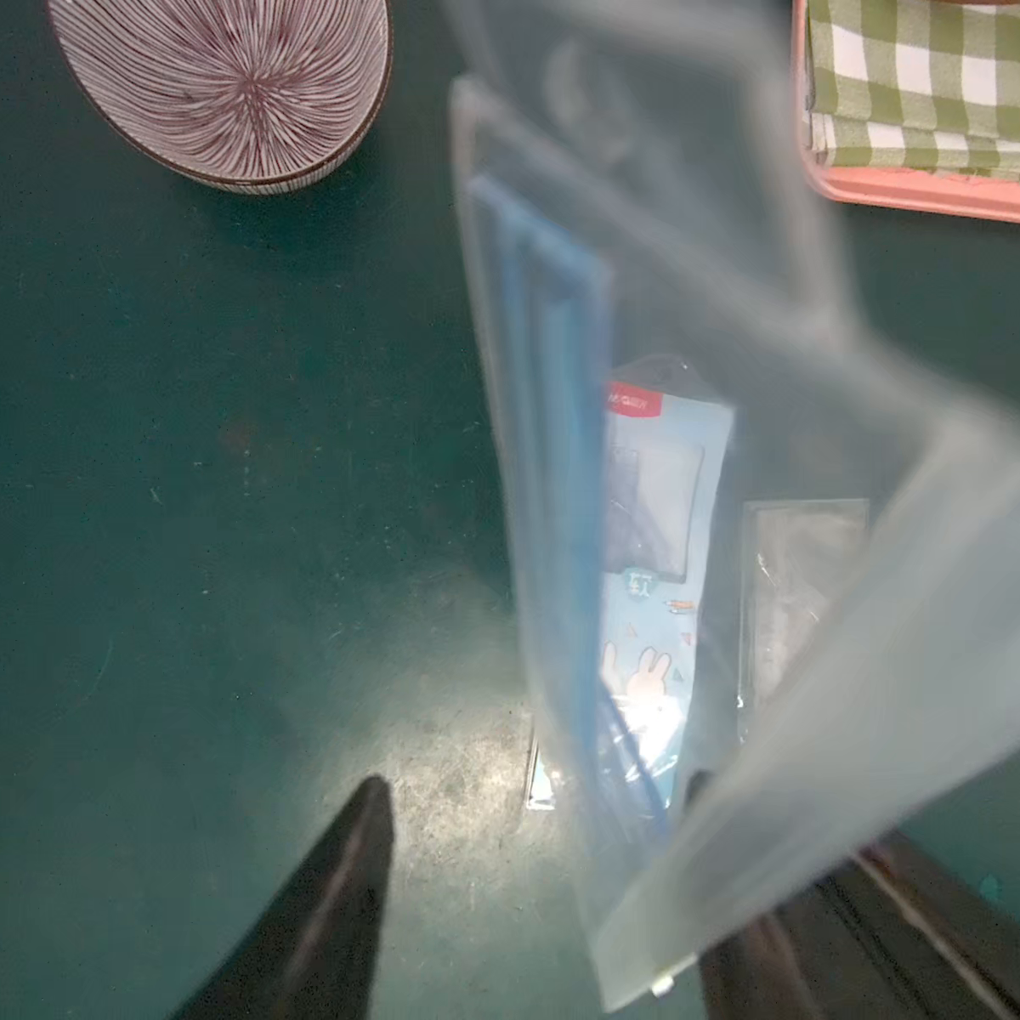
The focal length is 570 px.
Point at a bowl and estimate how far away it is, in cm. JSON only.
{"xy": [221, 79], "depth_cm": 22.7}
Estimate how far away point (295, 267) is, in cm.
26.5
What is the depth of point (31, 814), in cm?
25.4
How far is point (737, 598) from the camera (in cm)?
32.9
